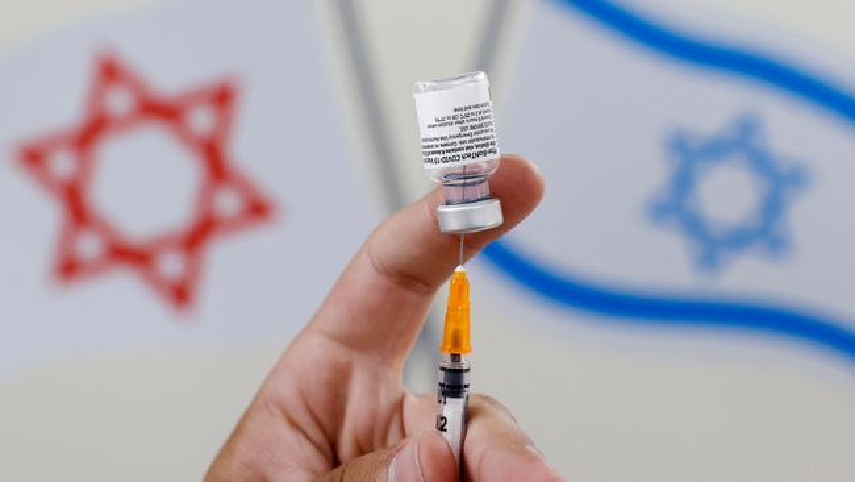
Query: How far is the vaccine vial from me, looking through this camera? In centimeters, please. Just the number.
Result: 26.3
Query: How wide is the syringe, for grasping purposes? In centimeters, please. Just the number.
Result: 0.6
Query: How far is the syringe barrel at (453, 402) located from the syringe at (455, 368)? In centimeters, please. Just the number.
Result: 0.9
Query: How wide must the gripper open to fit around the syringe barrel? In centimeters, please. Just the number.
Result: 0.6
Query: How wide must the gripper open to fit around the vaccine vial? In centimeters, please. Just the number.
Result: 1.5
